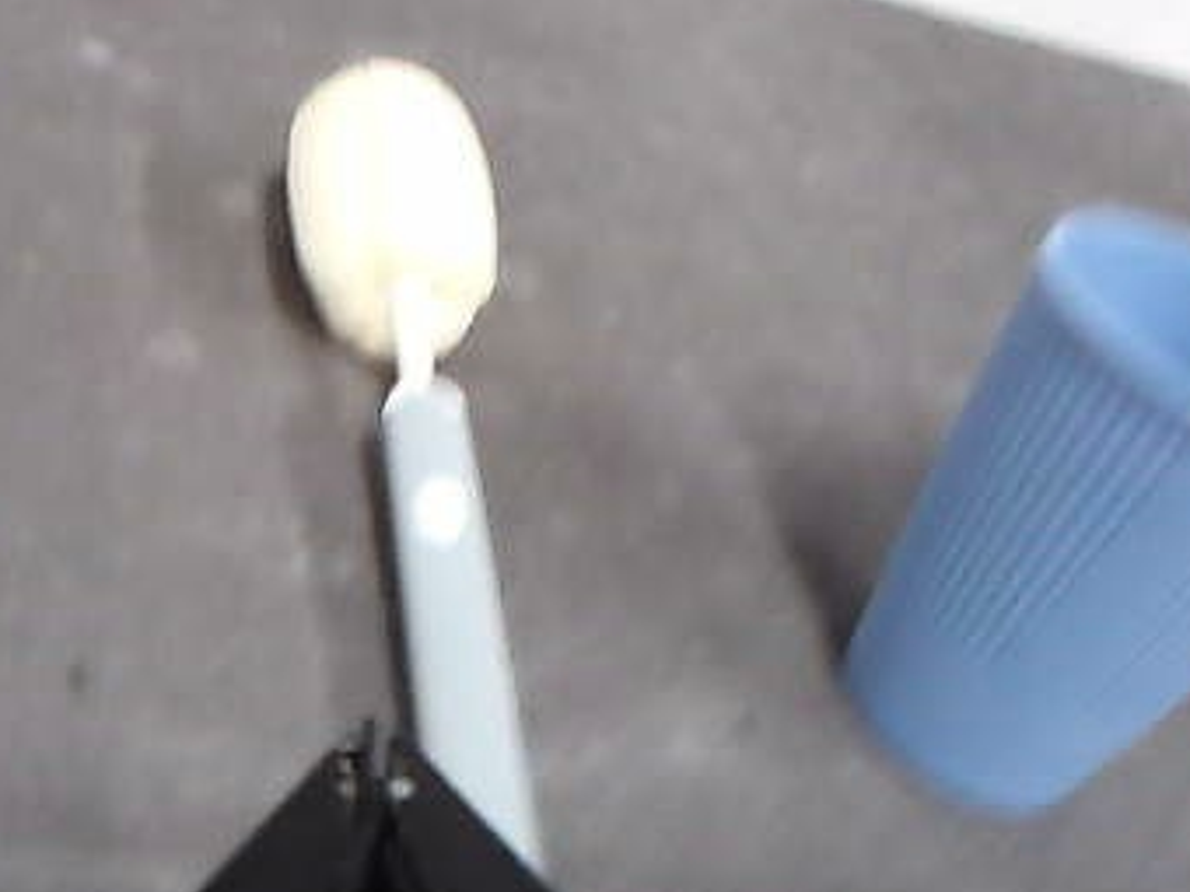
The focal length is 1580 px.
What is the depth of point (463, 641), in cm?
30.6
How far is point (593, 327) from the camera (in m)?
0.458
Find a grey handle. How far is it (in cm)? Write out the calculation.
Location: (442, 554)
Edge pixels: (408, 637), (502, 621)
Size in pixels = √((502 - 408)² + (637 - 621)²) = 95 px
Physical size ≈ 1.9 cm
Distance = focal length × physical size / size in pixels = 1580 × 1.9 / 95 = 31.6 cm
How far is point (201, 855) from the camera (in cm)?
27.0
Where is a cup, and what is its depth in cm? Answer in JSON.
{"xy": [1181, 432], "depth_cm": 28.3}
